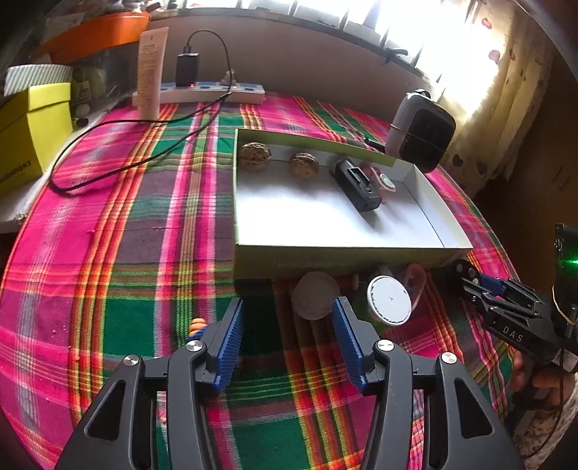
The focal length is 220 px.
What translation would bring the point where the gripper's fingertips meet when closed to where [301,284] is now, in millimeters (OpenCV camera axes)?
(8, -11, 4)

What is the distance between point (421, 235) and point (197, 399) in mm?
254

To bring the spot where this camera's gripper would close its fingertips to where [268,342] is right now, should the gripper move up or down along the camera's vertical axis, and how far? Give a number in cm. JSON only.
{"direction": "down", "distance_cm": 2.1}

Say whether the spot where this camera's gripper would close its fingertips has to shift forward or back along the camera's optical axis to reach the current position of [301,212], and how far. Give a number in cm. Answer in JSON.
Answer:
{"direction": "forward", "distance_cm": 5.9}

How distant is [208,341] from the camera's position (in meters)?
0.080

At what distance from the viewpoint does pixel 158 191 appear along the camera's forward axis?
0.547 feet

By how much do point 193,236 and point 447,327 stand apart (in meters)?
0.228

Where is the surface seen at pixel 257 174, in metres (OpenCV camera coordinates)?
(-0.031, -0.069, 0.207)

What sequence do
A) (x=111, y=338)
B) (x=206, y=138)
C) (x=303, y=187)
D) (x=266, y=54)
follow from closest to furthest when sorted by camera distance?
1. (x=111, y=338)
2. (x=303, y=187)
3. (x=206, y=138)
4. (x=266, y=54)

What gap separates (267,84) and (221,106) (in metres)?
0.252

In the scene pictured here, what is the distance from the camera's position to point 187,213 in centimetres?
16.1

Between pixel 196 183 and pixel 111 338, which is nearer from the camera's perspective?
pixel 111 338

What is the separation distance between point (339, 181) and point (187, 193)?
0.154 m

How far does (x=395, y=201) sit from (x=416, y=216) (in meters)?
0.034

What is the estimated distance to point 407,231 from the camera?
21.7 cm

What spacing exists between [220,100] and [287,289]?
32.7cm

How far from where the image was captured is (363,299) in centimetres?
13.4

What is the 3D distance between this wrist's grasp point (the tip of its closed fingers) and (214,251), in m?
0.062

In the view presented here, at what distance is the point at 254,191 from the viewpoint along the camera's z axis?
19.1cm

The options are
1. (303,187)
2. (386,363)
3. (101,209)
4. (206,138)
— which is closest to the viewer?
(386,363)

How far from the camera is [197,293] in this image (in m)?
0.127

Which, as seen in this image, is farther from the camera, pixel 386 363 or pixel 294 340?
pixel 294 340

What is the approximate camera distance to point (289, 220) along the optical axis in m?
0.181

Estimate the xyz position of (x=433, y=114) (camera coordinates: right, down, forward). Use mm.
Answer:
(228, -206, 250)

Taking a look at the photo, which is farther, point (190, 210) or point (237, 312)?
point (190, 210)

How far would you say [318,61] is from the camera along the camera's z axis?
43.5cm

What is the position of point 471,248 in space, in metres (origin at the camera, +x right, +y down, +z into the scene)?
(0.197, 0.003, 0.181)
